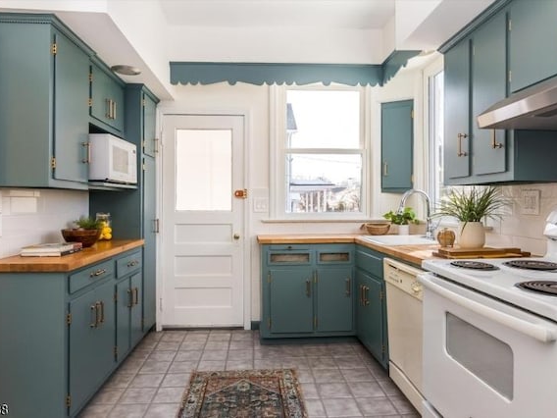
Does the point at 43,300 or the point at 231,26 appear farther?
the point at 231,26

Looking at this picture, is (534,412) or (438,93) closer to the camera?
(534,412)

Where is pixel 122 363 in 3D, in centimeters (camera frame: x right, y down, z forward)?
(-116, 115, 283)

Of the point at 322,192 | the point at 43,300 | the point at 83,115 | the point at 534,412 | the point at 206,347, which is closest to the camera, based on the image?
the point at 534,412

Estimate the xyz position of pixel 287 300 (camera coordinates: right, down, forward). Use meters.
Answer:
(0.08, 0.78, 3.28)

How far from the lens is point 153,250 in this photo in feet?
11.7

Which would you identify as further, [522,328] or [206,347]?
[206,347]

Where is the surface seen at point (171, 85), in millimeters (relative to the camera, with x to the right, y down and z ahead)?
(-976, -1117, 3468)

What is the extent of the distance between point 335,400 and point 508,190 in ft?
5.37

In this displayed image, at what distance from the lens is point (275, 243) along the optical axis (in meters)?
3.27

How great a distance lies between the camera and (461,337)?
1500 mm

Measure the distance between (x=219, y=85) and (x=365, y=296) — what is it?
2364 mm

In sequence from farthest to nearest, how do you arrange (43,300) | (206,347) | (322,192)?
1. (322,192)
2. (206,347)
3. (43,300)

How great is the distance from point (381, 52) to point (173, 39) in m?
1.87

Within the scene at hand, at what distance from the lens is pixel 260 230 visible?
3.72 m

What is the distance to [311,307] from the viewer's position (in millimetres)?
3295

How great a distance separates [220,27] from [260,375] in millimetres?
2886

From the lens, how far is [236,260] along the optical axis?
147 inches

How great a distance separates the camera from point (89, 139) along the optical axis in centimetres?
256

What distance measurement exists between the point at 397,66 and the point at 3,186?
9.44ft

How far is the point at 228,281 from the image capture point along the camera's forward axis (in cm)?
373

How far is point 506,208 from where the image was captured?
2325 millimetres

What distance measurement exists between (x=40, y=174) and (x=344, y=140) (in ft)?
8.84
